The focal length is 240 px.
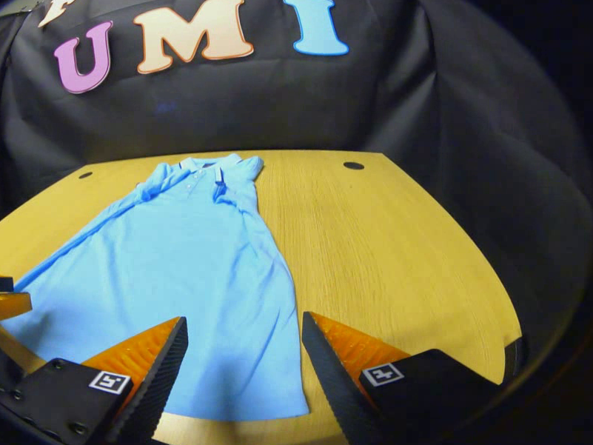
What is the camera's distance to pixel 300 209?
1.286 feet

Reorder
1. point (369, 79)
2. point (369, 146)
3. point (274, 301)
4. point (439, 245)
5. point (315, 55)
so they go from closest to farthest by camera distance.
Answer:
1. point (274, 301)
2. point (439, 245)
3. point (315, 55)
4. point (369, 79)
5. point (369, 146)

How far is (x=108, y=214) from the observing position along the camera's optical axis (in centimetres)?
33.2

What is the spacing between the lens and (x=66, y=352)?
11.9 cm

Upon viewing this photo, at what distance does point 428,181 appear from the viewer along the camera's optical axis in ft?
2.686

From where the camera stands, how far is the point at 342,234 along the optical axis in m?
0.340

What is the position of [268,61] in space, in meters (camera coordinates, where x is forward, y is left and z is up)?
(0.510, 0.045, 0.508)

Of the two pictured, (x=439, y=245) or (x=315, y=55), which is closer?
(x=439, y=245)

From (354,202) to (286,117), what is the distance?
393 mm

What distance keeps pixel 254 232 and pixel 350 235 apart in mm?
139

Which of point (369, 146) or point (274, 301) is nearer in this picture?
point (274, 301)

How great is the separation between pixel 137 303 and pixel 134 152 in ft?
2.195

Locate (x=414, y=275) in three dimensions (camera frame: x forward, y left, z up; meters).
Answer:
(0.272, -0.157, -0.075)

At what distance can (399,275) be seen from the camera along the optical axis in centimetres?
27.3

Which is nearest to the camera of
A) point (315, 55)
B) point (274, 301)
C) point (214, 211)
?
point (274, 301)

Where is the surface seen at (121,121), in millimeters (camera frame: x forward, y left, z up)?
(534, 538, 380)

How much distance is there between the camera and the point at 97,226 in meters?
0.302

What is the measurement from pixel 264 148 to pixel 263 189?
29.9cm

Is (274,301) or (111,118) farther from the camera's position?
(111,118)

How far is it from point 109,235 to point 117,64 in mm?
626

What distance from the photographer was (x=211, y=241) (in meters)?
0.314

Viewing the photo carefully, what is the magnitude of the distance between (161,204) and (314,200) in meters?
0.283

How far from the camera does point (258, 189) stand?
0.452 m
